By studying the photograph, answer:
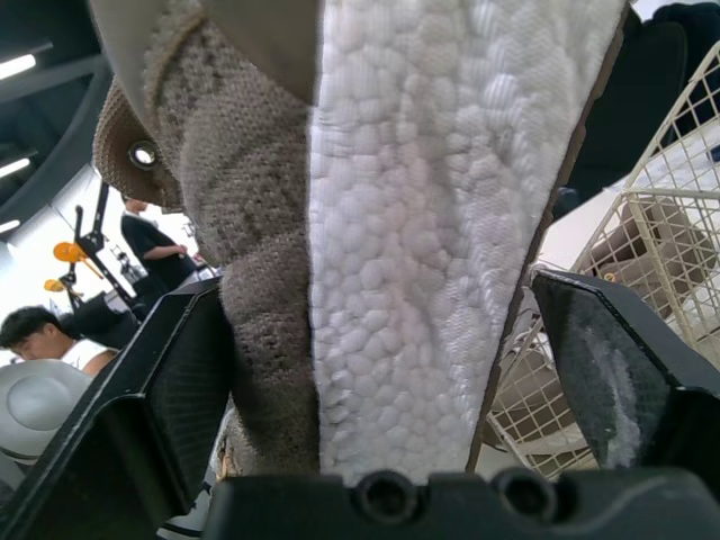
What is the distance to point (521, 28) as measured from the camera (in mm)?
64

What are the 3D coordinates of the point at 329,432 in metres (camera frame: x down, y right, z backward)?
(0.031, -0.006, -0.082)

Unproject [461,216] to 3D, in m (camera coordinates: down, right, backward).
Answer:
(-0.009, 0.017, -0.074)

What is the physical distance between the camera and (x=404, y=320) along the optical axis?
0.250 feet

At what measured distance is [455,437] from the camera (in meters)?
0.089

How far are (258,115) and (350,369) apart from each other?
4.5 cm

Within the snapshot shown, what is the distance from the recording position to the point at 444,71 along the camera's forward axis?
65mm

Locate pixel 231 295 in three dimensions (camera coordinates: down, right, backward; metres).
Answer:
(0.005, -0.024, -0.079)

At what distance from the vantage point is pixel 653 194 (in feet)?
0.856

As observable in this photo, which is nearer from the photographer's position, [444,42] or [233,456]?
[444,42]

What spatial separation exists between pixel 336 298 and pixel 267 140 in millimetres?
28

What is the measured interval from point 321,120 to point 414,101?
0.047 ft

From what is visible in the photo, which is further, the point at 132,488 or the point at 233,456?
the point at 233,456

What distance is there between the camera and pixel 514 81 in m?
0.066

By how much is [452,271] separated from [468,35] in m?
0.038

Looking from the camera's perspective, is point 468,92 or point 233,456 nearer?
point 468,92

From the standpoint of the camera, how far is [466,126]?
0.224ft

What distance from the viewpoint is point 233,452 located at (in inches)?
3.70

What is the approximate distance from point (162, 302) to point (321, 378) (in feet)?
0.100

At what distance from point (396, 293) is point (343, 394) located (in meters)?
0.021

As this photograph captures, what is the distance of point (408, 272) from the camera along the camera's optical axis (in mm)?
74
